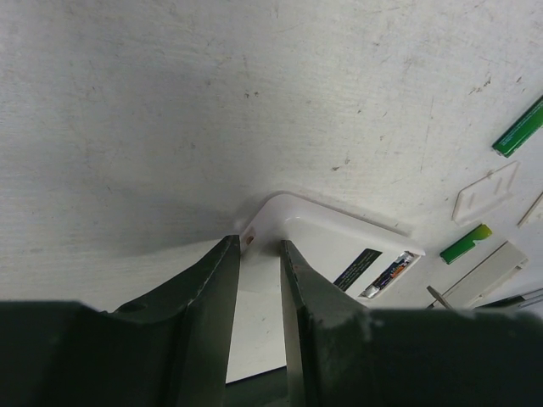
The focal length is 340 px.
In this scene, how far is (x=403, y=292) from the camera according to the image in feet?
0.99

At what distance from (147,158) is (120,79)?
27 millimetres

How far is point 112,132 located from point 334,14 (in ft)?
0.26

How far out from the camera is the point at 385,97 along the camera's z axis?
0.14 meters

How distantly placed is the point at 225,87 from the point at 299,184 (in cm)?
6.0

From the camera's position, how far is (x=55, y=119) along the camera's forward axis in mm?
93

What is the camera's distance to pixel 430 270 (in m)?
0.29

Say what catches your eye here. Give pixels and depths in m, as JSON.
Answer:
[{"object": "dark battery", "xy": [391, 273], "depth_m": 0.211}]

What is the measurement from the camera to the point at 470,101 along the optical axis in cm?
16.2

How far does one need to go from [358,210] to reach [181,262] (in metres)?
0.10

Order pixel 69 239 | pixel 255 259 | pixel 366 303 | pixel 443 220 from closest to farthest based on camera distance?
pixel 69 239 < pixel 255 259 < pixel 443 220 < pixel 366 303

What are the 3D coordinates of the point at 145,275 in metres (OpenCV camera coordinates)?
(-0.056, 0.031, 0.150)

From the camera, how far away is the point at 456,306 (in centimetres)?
34.3

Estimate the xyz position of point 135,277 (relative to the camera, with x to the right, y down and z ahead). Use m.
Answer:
(-0.060, 0.031, 0.148)

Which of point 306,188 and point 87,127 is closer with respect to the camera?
point 87,127

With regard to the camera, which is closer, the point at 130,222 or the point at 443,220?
the point at 130,222

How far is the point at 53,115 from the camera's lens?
0.303ft

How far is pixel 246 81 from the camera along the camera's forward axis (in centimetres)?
10.9
